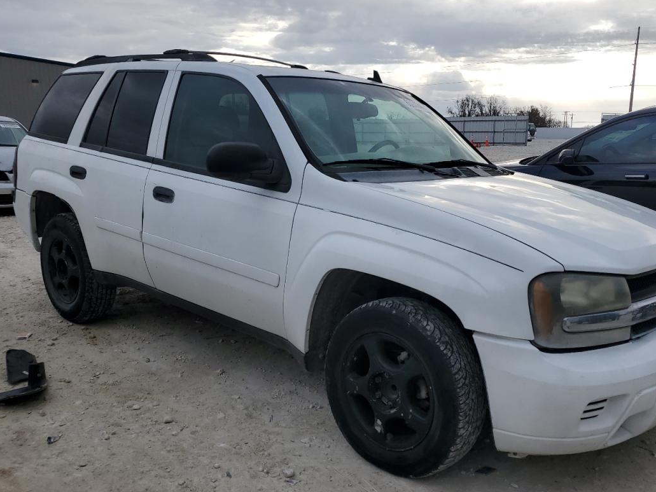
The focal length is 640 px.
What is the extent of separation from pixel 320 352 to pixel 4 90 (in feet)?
92.1

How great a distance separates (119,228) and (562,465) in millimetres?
2844

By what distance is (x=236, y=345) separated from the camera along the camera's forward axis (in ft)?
14.2

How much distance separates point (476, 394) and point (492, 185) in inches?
47.3

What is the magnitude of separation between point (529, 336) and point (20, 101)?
96.9 ft

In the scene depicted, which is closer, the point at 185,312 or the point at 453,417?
the point at 453,417

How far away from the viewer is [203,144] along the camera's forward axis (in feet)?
11.8

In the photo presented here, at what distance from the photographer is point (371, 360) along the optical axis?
2732mm

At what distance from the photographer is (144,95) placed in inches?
159

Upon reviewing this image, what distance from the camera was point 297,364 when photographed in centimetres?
402

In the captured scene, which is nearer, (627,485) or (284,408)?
(627,485)

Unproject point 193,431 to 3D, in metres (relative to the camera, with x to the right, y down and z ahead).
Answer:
(-0.67, 0.93, 3.18)

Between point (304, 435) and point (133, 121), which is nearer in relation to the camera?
point (304, 435)

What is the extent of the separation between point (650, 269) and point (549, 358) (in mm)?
623

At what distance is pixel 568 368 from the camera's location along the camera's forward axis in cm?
224

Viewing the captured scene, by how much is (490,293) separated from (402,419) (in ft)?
2.35

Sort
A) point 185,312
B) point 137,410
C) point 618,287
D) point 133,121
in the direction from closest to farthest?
point 618,287 → point 137,410 → point 133,121 → point 185,312

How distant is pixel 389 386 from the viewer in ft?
8.90

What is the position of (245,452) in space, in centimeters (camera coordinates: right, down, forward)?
(-39, 97, 298)

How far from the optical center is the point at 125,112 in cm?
415

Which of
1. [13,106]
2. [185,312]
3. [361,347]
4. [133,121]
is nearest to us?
[361,347]

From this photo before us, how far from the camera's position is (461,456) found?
101 inches

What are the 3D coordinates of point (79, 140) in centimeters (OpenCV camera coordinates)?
(-170, -72, 443)
